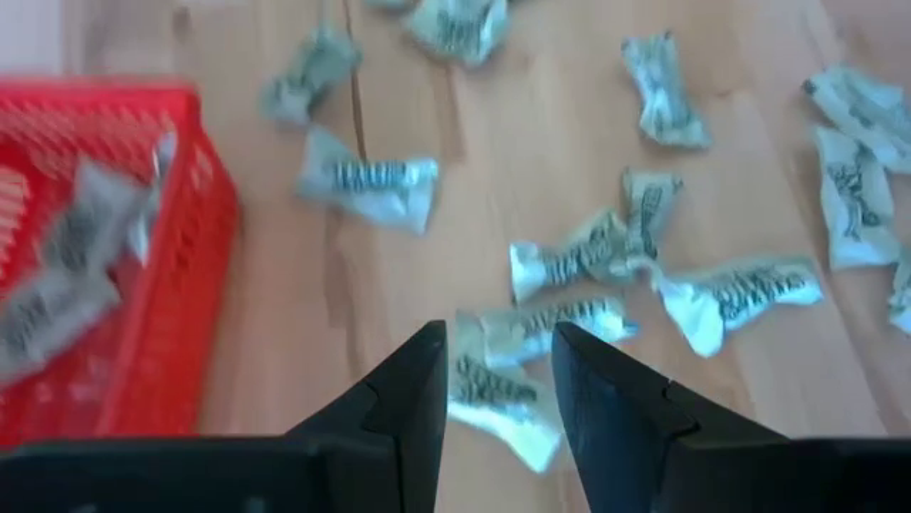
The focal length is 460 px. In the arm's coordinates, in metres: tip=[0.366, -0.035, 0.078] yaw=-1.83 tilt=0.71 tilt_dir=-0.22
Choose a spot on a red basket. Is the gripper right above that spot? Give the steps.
Red basket: at (118, 389)
Spot straight below the gripper: (494, 372)
Offset right in the picture ~ -0.102 m
Offset up in the picture ~ -0.009 m
Picture right, in the arm's axes = (cos(yaw), sin(yaw)) = (cos(-1.83), sin(-1.83)) = (-0.256, -0.967)
Picture up, in the arm's axes = (-sin(yaw), cos(yaw)) = (0.967, -0.256)
Move = offset right * picture right + offset up * picture up = -0.102 * (-0.256, -0.967) + (-0.009) * (0.967, -0.256) = (0.017, 0.101) m
Target = tip + move = (0.366, -0.035) + (0.017, 0.101) = (0.383, 0.066) m
Distance to move = sqrt(0.017**2 + 0.101**2) = 0.102 m
Lined up (within 0.02 m)? 0.102 >= 0.02, so no
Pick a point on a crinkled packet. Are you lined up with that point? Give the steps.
Crinkled packet: at (672, 123)
Spot straight below the gripper: (494, 372)
Offset right in the picture ~ 0.079 m
Offset up in the picture ~ 0.102 m
Picture right, in the arm's axes = (cos(yaw), sin(yaw)) = (cos(-1.83), sin(-1.83)) = (-0.256, -0.967)
Picture up, in the arm's axes = (-sin(yaw), cos(yaw)) = (0.967, -0.256)
Move = offset right * picture right + offset up * picture up = 0.079 * (-0.256, -0.967) + 0.102 * (0.967, -0.256) = (0.078, -0.103) m
Target = tip + move = (0.366, -0.035) + (0.078, -0.103) = (0.444, -0.138) m
Distance to move = sqrt(0.078**2 + (-0.103)**2) = 0.129 m
Lined up (within 0.02 m)? 0.129 >= 0.02, so no
